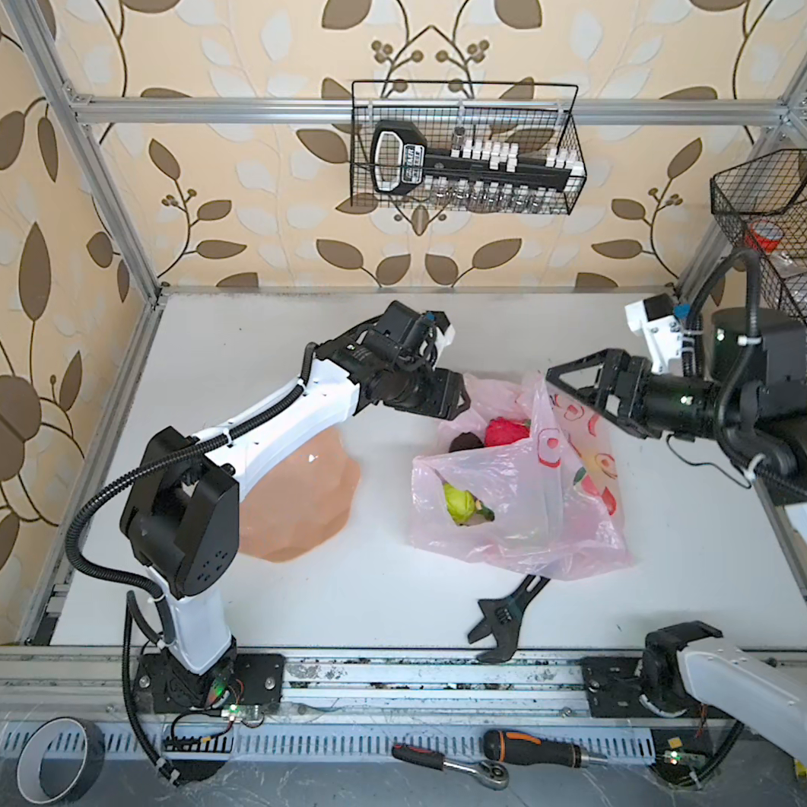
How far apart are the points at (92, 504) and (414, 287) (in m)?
0.923
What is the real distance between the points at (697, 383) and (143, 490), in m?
0.523
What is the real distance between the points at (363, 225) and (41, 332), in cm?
60.0
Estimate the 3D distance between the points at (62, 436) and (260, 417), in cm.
62.9
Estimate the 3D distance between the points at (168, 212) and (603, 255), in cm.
90.0
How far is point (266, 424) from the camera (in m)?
0.522
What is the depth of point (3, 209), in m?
0.806
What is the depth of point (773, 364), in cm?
46.0
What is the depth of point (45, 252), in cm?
91.2
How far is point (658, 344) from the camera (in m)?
0.589
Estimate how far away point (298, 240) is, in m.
1.162
